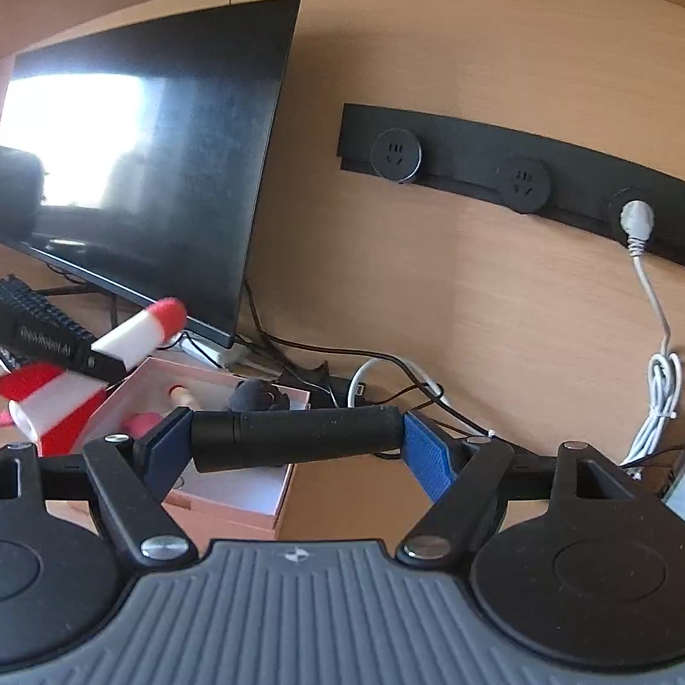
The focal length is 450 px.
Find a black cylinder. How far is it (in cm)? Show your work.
Location: (225, 440)
Edges: (191, 442), (402, 435)
Size in the image = √((402 - 191)² + (442 - 435)²) = 211 px
Real size ≈ 6.4 cm
Depth = focal length × real size / size in the image = 450 × 6.4 / 211 = 13.6 cm
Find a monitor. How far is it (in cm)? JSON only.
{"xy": [135, 135], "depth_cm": 55.5}
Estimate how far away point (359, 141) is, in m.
0.505
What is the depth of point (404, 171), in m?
0.462
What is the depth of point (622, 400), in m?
0.404
